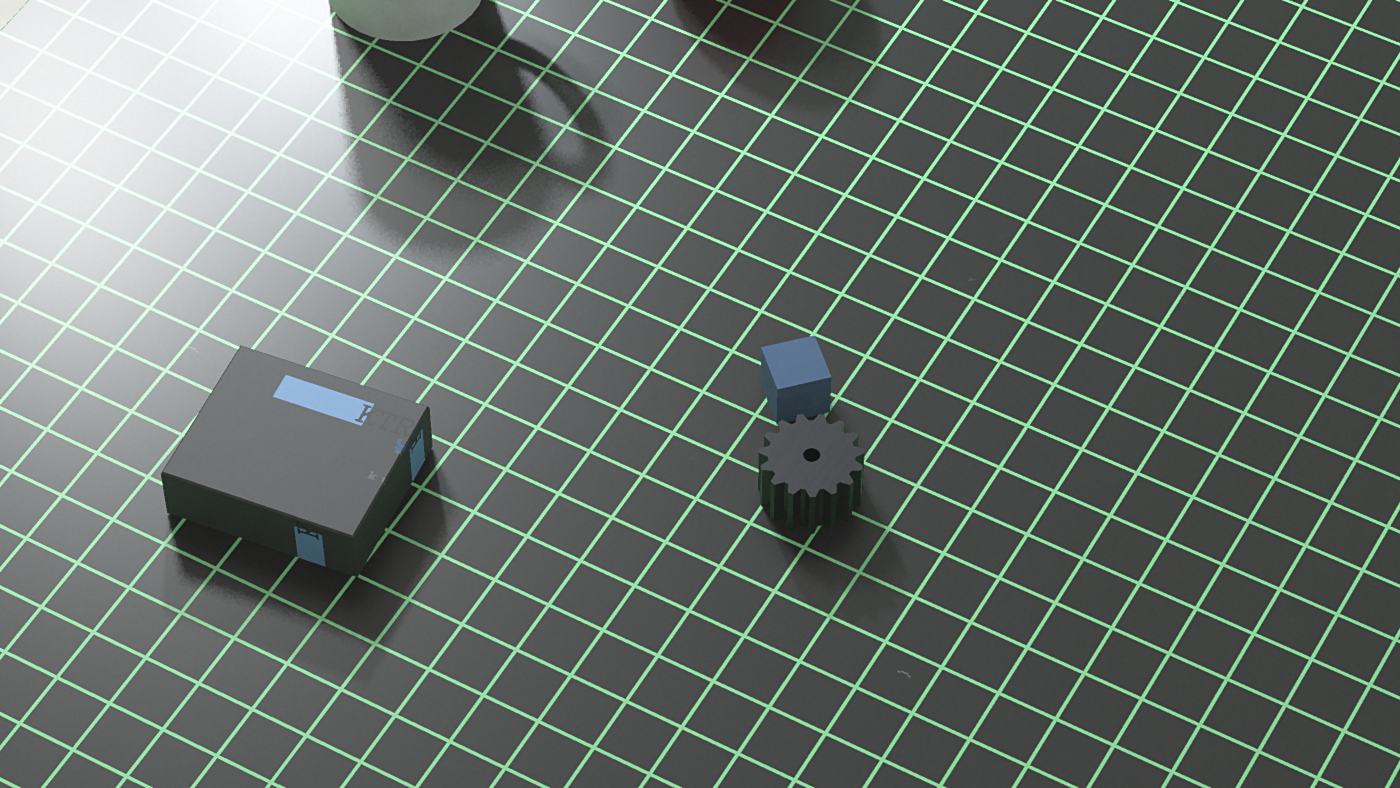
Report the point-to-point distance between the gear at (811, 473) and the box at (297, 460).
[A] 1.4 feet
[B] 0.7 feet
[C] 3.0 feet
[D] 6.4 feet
[B] 0.7 feet
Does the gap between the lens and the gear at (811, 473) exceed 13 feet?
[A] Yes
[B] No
[B] No
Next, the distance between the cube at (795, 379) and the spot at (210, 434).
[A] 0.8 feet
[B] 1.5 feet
[A] 0.8 feet
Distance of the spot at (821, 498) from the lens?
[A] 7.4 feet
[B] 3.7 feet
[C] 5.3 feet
[C] 5.3 feet
